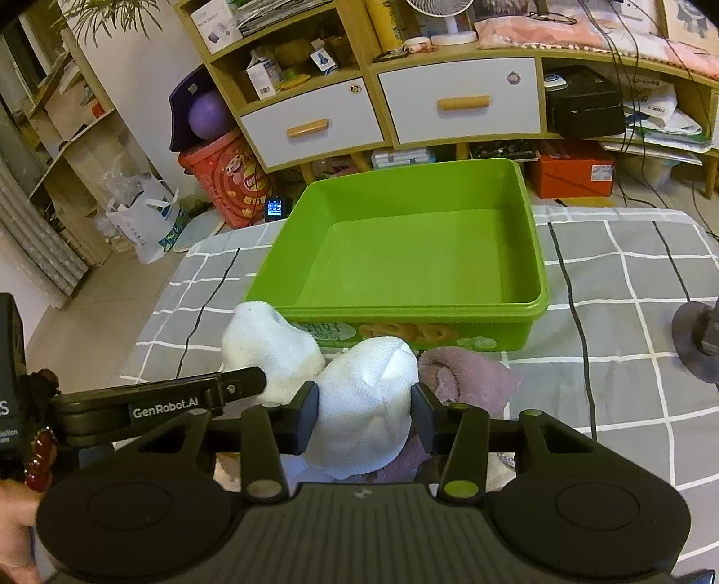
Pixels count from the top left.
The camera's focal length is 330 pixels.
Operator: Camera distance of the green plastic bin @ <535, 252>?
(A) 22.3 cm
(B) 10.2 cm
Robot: (A)
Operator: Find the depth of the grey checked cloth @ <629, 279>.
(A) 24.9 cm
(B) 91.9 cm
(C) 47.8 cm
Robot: (A)
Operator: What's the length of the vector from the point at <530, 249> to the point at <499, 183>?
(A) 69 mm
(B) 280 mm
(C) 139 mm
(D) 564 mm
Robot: (C)
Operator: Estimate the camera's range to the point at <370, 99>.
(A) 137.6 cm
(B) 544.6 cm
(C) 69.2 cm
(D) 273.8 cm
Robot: (C)
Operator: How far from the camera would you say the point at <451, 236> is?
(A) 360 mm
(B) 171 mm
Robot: (A)
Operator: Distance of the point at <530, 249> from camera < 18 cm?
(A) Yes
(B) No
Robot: (B)
